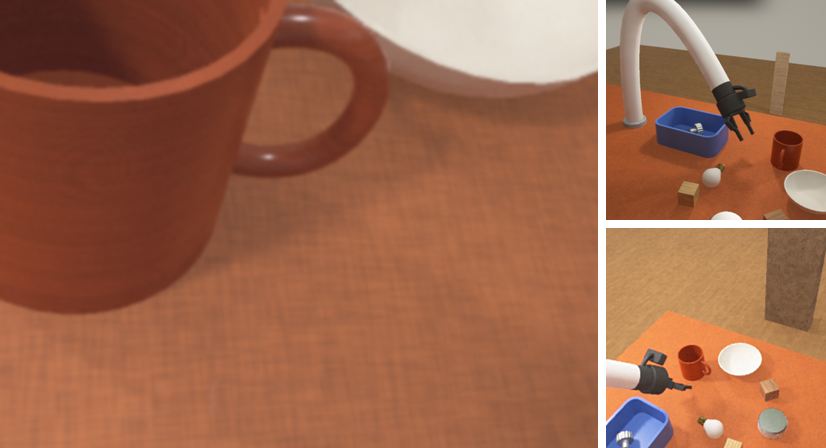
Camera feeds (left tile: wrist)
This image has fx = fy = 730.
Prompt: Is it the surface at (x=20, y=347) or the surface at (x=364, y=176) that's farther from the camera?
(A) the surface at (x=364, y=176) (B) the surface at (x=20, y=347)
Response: A

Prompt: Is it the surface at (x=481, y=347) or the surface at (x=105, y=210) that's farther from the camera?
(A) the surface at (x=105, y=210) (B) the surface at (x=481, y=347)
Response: B

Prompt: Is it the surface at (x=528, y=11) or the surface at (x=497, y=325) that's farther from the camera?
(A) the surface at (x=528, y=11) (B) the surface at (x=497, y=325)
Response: A

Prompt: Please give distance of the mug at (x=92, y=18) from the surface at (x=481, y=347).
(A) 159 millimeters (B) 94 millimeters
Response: A

